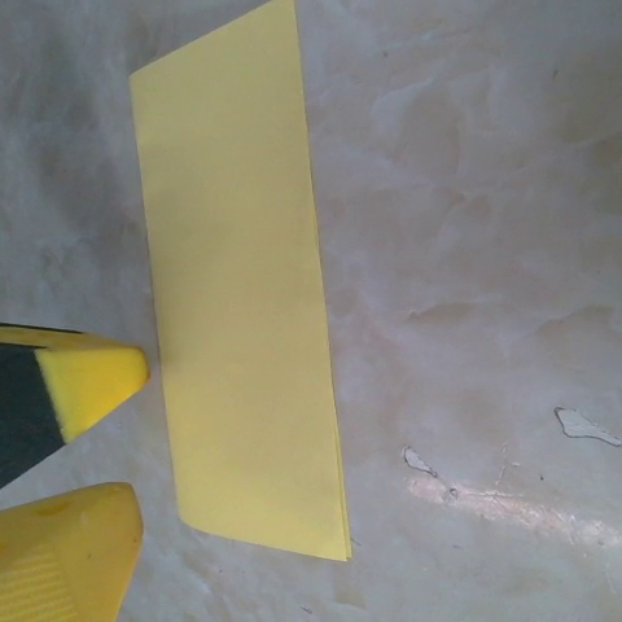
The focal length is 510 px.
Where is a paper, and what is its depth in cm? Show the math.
Pixel: (219, 104)
Opposite edges: (211, 34), (264, 544)
Size in the image = sqrt((264 - 211)^2 + (544 - 34)^2) = 513 px
Real size ≈ 20.1 cm
Distance from the camera = focal length * real size / size in the image = 510 * 20.1 / 513 = 20.0 cm
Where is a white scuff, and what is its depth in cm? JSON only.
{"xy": [575, 426], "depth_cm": 12.9}
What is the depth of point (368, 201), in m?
0.159
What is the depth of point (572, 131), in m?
0.123
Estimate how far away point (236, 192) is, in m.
0.193
